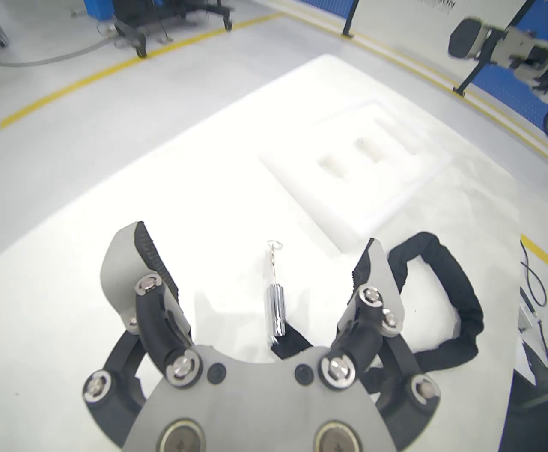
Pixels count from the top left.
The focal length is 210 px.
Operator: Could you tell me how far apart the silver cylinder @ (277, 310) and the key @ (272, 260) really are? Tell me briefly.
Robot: About 2.3 in, straight-line.
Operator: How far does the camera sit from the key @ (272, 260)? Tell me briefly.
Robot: 9.7 in, roughly.
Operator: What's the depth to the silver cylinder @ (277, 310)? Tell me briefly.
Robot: Somewhere near 8.4 in.
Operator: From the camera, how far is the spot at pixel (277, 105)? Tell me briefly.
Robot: Somewhere near 15.5 in.
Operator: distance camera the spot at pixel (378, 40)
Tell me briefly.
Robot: 86.1 in, roughly.
